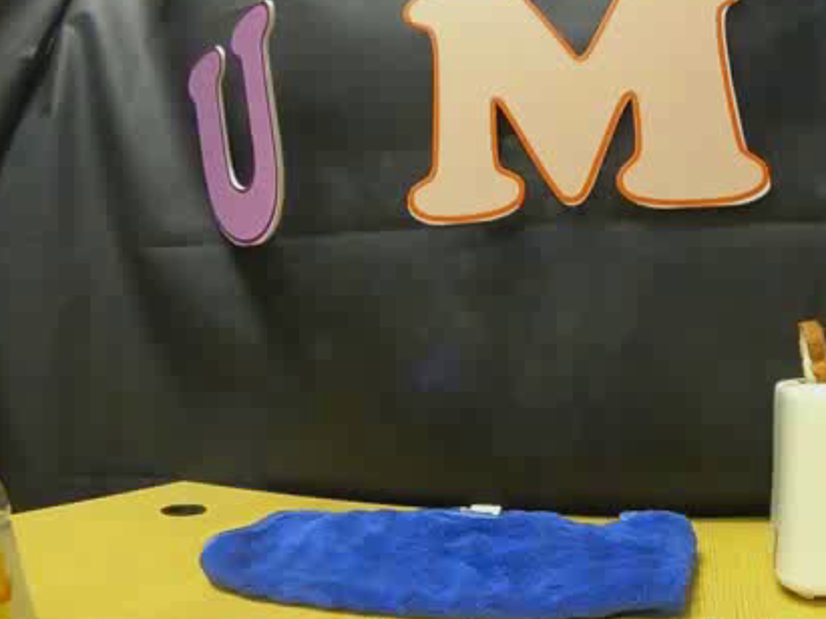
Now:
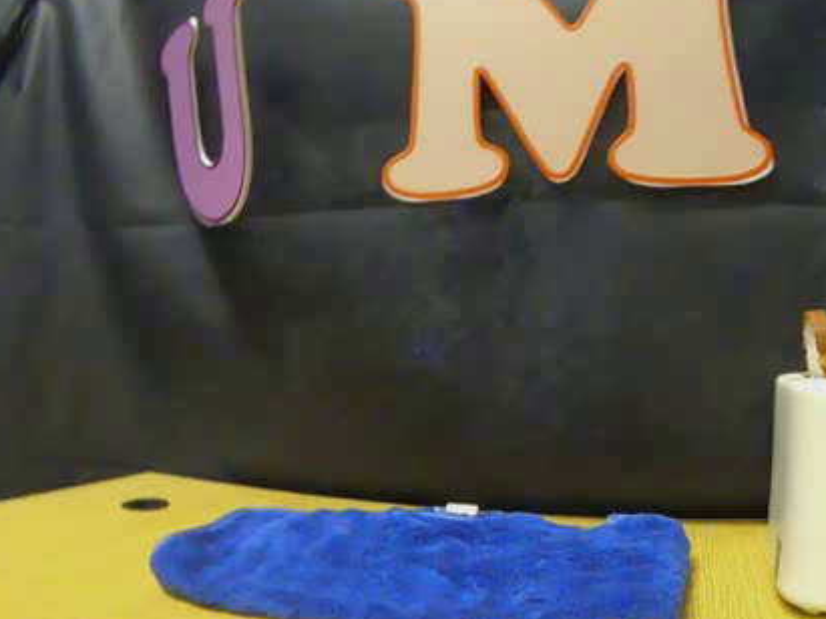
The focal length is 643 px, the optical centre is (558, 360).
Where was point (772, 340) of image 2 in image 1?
[772, 349]
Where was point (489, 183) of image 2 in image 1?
[507, 207]
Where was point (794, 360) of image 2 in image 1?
[792, 367]
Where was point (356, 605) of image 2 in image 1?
[393, 594]
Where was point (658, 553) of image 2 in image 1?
[666, 545]
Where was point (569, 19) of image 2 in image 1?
[578, 49]
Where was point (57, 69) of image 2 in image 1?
[84, 92]
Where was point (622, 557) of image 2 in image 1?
[633, 548]
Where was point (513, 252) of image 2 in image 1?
[530, 270]
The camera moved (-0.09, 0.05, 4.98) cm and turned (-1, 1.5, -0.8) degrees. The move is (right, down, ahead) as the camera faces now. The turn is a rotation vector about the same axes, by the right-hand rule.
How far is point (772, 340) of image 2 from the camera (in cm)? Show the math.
In image 1: (772, 349)
Lens distortion: too large to triangulate
Depth ≈ 61.5 cm
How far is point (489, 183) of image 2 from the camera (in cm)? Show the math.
In image 1: (507, 207)
Lens distortion: too large to triangulate
Depth ≈ 65.2 cm
